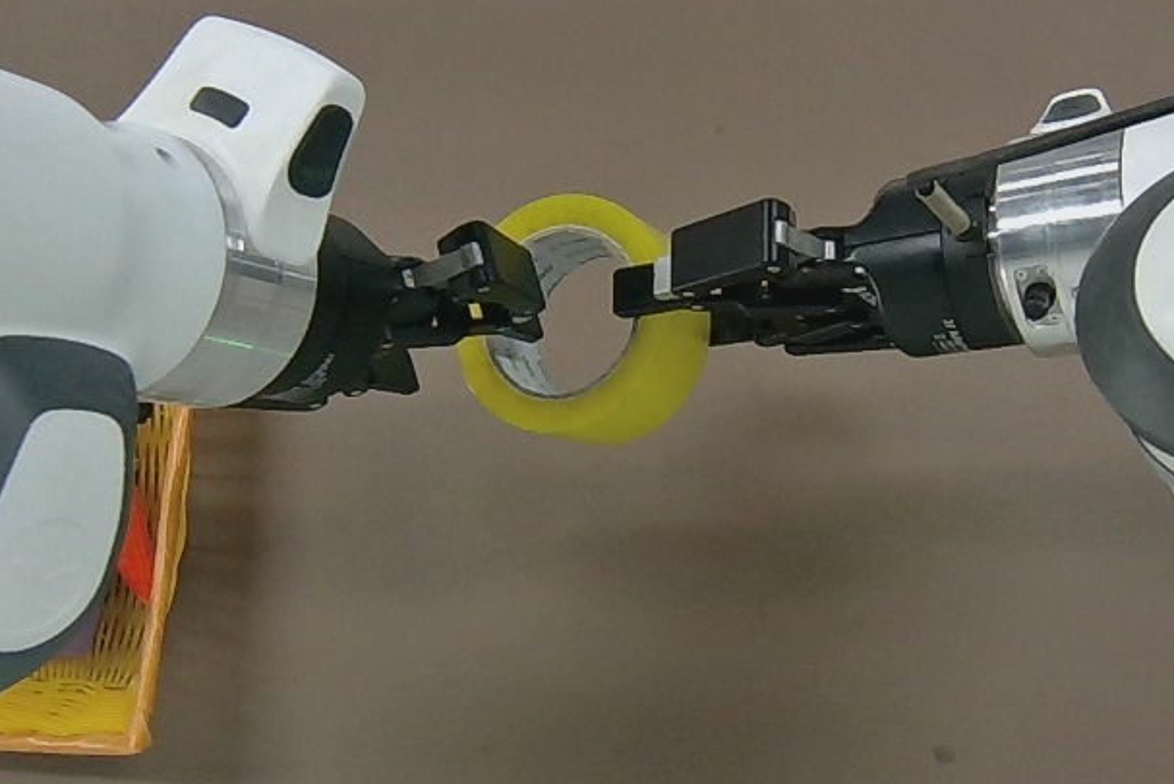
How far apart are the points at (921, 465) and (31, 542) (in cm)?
59.0
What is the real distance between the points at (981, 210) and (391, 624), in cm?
50.1
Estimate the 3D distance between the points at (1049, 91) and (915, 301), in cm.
42.6
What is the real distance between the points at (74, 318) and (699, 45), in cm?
58.8
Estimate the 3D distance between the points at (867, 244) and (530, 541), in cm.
39.4
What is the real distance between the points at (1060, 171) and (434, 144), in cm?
50.6
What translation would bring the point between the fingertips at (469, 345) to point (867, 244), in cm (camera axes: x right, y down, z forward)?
17.7, -3.1, -10.7
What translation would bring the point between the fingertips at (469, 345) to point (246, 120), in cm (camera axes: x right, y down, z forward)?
-3.5, -5.5, -20.2
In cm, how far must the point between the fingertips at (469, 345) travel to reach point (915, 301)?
22.5
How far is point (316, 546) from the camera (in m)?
0.85
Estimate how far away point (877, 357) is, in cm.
85.6
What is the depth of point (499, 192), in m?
0.86
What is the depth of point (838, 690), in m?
0.84
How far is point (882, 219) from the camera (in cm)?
52.3
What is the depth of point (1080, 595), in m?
0.85
